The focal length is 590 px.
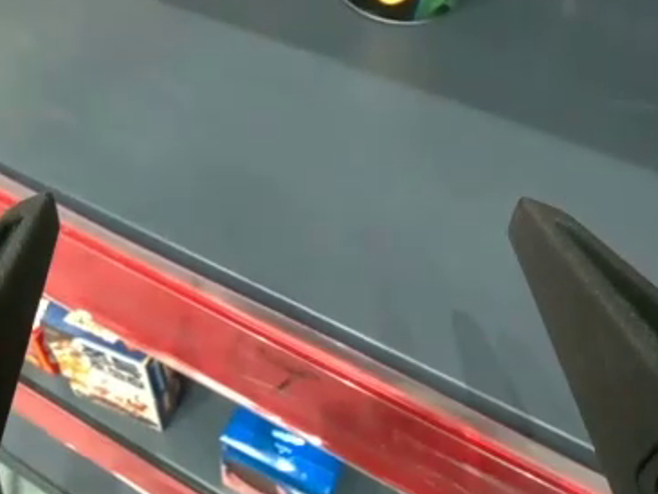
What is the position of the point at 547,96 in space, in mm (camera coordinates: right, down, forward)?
(137, -96, 395)

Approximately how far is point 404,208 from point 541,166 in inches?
3.58

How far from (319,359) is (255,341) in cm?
3.3

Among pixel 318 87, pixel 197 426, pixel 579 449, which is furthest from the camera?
pixel 197 426

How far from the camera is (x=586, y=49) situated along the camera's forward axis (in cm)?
43.5

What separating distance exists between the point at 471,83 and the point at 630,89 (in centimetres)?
10.4

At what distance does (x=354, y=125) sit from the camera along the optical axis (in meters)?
0.353

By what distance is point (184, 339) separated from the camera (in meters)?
0.300

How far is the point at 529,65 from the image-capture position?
413 mm

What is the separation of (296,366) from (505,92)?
0.229 metres

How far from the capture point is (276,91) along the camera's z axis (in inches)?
14.35

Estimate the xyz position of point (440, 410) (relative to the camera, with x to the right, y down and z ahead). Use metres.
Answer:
(0.046, 0.069, 0.260)

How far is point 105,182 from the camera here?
0.299m

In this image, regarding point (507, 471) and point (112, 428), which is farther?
point (112, 428)

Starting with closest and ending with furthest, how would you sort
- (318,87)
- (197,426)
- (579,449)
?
(579,449) → (318,87) → (197,426)

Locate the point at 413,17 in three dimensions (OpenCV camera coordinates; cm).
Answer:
(6.0, -16.8, 43.8)

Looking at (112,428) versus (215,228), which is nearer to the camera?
(215,228)

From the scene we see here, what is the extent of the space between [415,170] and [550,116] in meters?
0.107

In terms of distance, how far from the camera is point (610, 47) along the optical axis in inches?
17.26

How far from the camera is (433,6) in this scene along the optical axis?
0.438 m

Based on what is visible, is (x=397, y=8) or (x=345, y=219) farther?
(x=397, y=8)

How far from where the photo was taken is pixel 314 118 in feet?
1.158

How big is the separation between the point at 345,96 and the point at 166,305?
17.3cm
